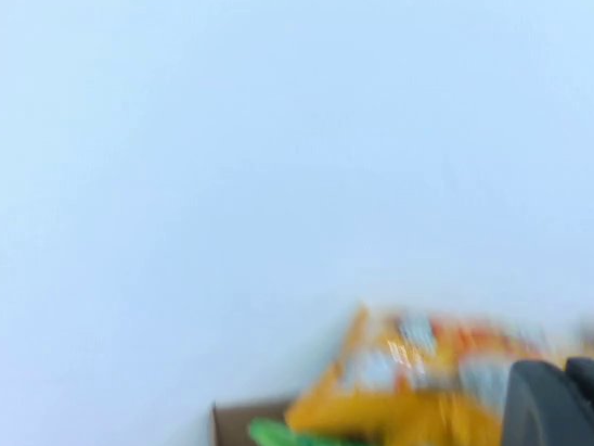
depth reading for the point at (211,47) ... 16.0 in.
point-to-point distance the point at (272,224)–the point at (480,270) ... 5.8 in.
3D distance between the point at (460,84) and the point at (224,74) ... 6.0 in.
